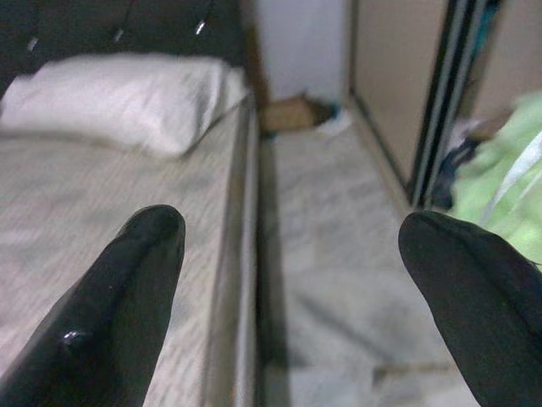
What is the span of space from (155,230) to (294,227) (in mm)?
1072

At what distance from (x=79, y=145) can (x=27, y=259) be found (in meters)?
0.382

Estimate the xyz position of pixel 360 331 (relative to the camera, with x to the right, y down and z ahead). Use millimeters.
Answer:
(224, 318, 868)

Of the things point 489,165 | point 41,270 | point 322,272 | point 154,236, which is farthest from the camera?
point 322,272

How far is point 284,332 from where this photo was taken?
0.882 m

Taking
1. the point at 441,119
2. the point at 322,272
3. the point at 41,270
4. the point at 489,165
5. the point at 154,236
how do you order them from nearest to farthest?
the point at 154,236 → the point at 41,270 → the point at 489,165 → the point at 441,119 → the point at 322,272

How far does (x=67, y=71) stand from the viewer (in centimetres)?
92.5

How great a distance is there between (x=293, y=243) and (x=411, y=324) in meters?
0.405

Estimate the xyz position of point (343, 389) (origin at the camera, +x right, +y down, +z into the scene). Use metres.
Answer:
(0.161, 0.414, 0.770)

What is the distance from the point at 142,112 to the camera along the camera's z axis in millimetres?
793

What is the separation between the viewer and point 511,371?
63mm

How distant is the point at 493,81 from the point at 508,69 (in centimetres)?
4.6

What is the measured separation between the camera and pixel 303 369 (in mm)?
815

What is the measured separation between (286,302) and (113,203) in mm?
516

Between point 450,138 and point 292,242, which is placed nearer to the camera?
point 450,138

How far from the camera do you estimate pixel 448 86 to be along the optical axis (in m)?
0.802

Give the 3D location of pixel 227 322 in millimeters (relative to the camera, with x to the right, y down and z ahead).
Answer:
(-63, 166, 485)

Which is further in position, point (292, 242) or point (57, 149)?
point (292, 242)

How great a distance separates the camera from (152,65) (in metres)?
0.896

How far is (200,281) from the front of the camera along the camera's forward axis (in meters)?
0.519

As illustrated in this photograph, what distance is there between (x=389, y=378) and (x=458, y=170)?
0.511 m

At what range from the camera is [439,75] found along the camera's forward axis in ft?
2.633

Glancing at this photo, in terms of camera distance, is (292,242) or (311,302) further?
(292,242)
